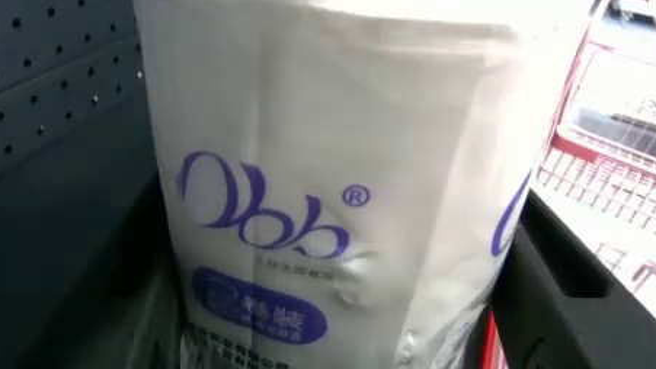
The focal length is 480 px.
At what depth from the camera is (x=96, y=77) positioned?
34.1 centimetres

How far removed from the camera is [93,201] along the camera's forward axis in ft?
0.97

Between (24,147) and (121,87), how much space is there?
0.10 m

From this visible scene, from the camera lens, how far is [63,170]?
0.996ft

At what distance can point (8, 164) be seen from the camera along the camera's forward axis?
0.29 metres

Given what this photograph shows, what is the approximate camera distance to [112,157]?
1.080 feet

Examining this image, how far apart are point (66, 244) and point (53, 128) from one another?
0.10 meters

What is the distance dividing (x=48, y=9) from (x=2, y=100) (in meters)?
0.06

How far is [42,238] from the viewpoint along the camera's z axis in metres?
0.26

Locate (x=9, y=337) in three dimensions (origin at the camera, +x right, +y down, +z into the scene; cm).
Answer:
(-14.9, 7.2, 21.5)

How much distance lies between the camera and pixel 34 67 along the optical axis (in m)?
0.28

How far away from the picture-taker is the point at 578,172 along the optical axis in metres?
0.92

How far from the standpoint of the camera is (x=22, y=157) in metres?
0.30

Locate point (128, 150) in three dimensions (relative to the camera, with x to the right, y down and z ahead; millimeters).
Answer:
(-146, -25, 340)

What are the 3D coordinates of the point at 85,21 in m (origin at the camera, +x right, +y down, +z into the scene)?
(-0.166, -0.111, 0.312)
